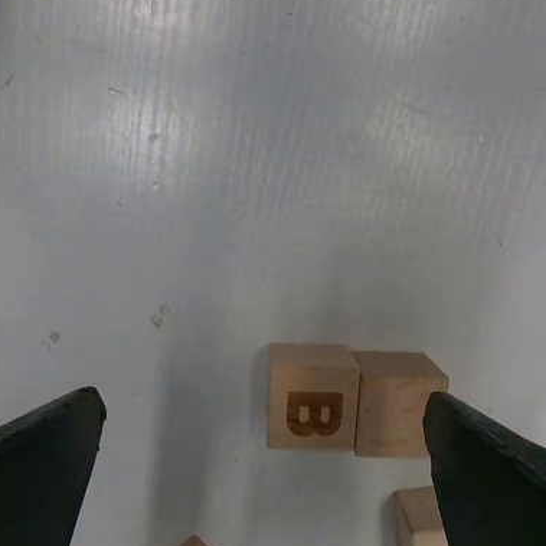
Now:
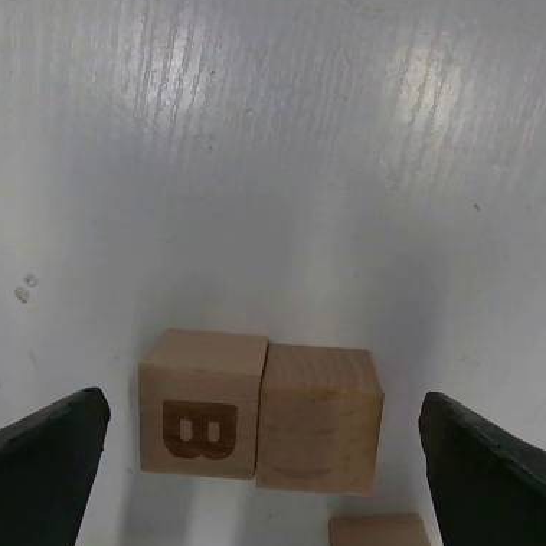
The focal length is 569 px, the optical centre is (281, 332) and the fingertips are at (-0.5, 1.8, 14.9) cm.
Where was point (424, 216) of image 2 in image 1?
[463, 251]
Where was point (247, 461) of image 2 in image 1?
[349, 436]
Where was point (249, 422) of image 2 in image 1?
[351, 405]
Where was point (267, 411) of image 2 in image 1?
[364, 396]
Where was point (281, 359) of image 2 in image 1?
[366, 360]
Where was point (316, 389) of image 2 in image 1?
[400, 378]
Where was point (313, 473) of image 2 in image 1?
[399, 442]
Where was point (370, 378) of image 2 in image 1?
[435, 369]
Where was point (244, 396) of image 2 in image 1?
[348, 385]
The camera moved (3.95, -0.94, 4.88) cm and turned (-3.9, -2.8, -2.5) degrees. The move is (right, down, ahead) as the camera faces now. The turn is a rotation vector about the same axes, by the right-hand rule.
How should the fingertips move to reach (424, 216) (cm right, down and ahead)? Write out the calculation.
Match in image 1: (463, 251)
Lens distortion: small
Without the rotation = (463, 251) rotated by (3.9, 2.8, 2.5) degrees = (501, 218)
Shift in x = 501 - 424 = 77 px
Pixels from centre = 501 - 281 = 220 px
Depth = (focal length * move right - pixels from centre * move ahead) / shift = (569 * 3.95 - 220 * 4.88) / 77 = (2247.55 - 1073.6) / 77 = 1173.95 / 77 = 15.2 cm
Right of the camera = (x - centre x) * depth / focal length = (424 - 281) * 15.2 / 569 = 3.8 cm
Down from the camera = (y - centre y) * depth / focal length = (216 - 332) * 15.2 / 569 = -3.1 cm
Offset = (right, down, depth) - fingertips = (3.8, -3.1, 15.2) - (-0.5, 1.8, 14.9) = (4.3, -4.9, 0.3) cm
If I closed now, would that point be between the fingertips? no
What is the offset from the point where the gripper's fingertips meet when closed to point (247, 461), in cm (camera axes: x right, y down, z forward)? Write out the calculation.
Match in image 1: (349, 436)
Lens distortion: small
Without the rotation = (349, 436) rotated by (3.9, 2.8, 2.5) degrees = (373, 400)
Shift in x = 373 - 247 = 126 px
Pixels from centre = 373 - 281 = 92 px
Depth = (focal length * move right - pixels from centre * move ahead) / shift = (569 * 3.95 - 92 * 4.88) / 126 = (2247.55 - 448.96) / 126 = 1798.59 / 126 = 14.3 cm
Right of the camera = (x - centre x) * depth / focal length = (247 - 281) * 14.3 / 569 = -0.9 cm
Down from the camera = (y - centre y) * depth / focal length = (461 - 332) * 14.3 / 569 = 3.2 cm
Offset = (right, down, depth) - fingertips = (-0.9, 3.2, 14.3) - (-0.5, 1.8, 14.9) = (-0.4, 1.4, -0.6) cm
If I closed now, would that point be between the fingertips? yes
